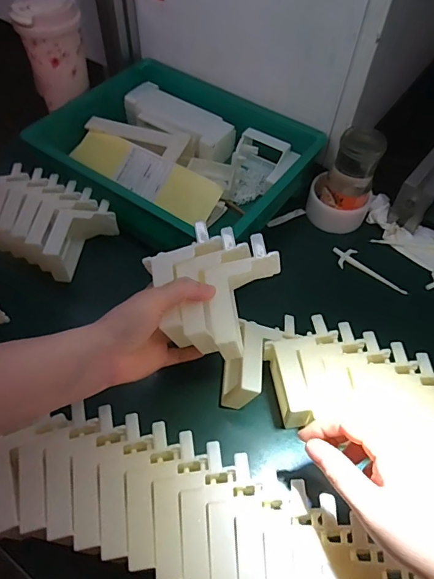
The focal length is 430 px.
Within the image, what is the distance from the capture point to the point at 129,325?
0.343 metres

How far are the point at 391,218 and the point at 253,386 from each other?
0.354m

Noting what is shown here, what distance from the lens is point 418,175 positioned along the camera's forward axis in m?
0.553

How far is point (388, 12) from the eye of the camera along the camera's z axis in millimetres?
471

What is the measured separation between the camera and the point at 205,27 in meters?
0.640

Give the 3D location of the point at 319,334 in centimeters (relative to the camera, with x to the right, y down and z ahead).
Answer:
(10.8, 4.7, 44.6)

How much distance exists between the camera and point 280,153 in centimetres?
62.4

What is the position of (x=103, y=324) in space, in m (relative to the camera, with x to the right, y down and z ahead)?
(-0.090, 0.028, 0.340)

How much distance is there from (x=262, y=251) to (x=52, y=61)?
46.1cm

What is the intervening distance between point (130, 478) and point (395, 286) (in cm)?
39.8

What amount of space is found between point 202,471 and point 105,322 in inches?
6.04

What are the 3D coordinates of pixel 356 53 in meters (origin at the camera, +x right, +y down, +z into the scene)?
(0.170, -0.287, 0.518)

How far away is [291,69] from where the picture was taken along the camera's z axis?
58.4 centimetres

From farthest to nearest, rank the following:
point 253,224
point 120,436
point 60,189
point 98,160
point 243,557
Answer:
point 98,160 → point 60,189 → point 253,224 → point 120,436 → point 243,557

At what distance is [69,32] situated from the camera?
1.960 ft

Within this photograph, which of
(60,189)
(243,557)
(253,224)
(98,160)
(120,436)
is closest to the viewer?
(243,557)

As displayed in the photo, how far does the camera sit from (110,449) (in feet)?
1.223

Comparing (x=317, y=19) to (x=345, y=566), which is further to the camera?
(x=317, y=19)

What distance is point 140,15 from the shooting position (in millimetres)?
676

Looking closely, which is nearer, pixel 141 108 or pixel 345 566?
pixel 345 566

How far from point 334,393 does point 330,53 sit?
41.7 centimetres

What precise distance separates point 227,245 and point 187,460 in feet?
0.637

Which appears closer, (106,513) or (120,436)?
(106,513)
